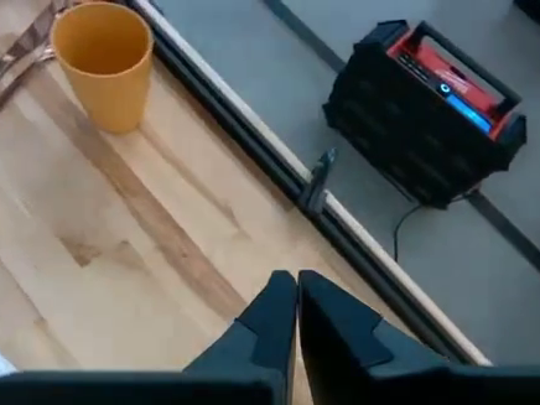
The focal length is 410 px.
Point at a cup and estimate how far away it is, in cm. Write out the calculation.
Pixel: (102, 36)
Endpoints: (70, 83), (151, 45)
Size in pixels = sqrt((151 - 70)^2 + (83 - 45)^2) = 89 px
Actual size ≈ 7.5 cm
Depth = focal length * actual size / size in pixels = 410 * 7.5 / 89 = 34.6 cm
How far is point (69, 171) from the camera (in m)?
0.39
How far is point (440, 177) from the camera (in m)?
1.25
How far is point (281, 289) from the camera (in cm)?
9.0
